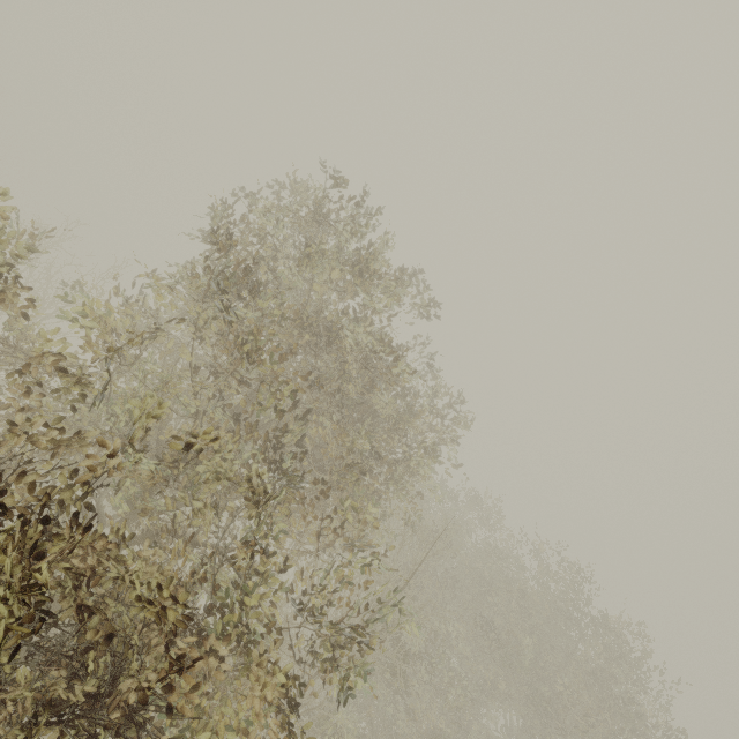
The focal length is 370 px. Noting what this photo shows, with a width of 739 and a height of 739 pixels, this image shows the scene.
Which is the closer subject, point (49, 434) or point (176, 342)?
point (49, 434)

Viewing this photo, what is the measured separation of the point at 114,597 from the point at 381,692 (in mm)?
12520

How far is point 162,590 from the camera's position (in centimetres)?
277

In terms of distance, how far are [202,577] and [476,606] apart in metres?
13.9

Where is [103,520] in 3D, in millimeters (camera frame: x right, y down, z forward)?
(-5197, 2942, 7215)

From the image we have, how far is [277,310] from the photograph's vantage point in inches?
204

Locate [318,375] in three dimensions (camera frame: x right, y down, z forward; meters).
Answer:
(-0.93, 0.12, 6.72)

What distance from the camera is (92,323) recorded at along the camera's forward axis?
13.5ft

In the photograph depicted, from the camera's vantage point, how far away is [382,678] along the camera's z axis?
12.1 m

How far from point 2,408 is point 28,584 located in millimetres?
2107

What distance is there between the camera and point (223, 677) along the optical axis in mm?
3186

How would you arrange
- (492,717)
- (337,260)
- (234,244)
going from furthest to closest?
(492,717)
(337,260)
(234,244)

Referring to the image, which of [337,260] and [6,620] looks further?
[337,260]

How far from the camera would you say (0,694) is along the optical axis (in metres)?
2.77

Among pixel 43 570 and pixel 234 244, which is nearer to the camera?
pixel 43 570

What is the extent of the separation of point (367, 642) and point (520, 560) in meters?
13.6

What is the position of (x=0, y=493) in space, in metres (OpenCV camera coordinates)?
(-2.46, 0.83, 2.46)

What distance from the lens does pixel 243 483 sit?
3988 millimetres

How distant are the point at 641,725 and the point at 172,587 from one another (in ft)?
54.4

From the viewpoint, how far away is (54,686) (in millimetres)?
2611

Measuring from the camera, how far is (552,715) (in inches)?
433

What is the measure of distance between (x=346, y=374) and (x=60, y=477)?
4219mm

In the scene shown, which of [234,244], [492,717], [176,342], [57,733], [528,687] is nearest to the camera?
[57,733]
